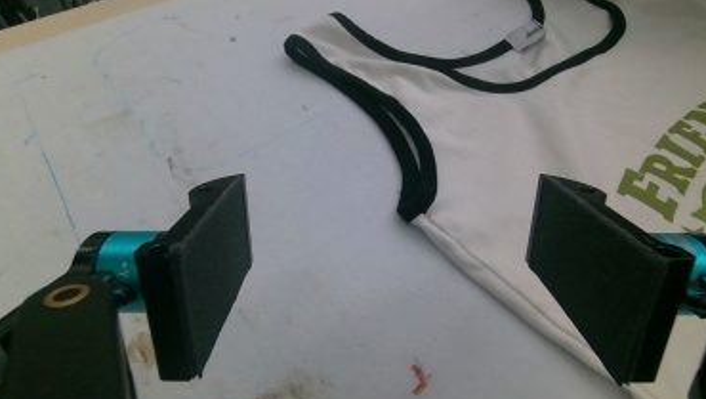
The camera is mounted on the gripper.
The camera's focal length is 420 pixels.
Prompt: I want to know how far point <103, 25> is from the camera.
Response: Roughly 33.0 cm

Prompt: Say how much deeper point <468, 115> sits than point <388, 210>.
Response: Roughly 4.4 cm

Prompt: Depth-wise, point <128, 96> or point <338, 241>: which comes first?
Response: Point <338, 241>

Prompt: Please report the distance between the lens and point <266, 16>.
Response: Roughly 33.3 cm

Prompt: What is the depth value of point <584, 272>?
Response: Roughly 8.8 cm

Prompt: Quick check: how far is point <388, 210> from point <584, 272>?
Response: Roughly 13.1 cm

